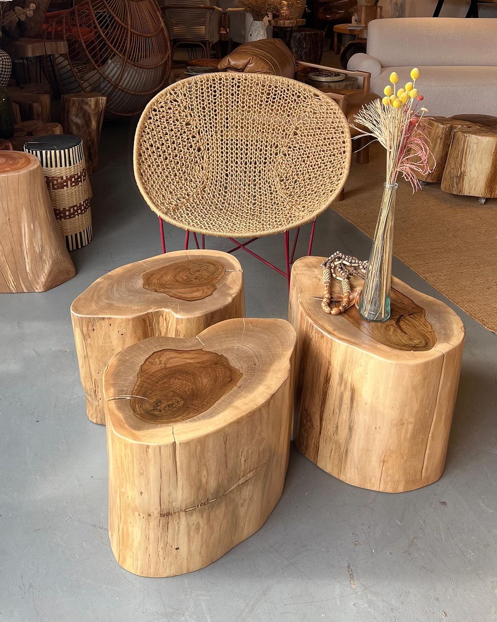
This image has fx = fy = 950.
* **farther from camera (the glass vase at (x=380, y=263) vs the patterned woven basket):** patterned woven basket
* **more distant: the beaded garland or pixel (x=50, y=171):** pixel (x=50, y=171)
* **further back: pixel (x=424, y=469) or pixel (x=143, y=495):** pixel (x=424, y=469)
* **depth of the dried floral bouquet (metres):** 2.29
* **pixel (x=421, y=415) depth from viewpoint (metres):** 2.37
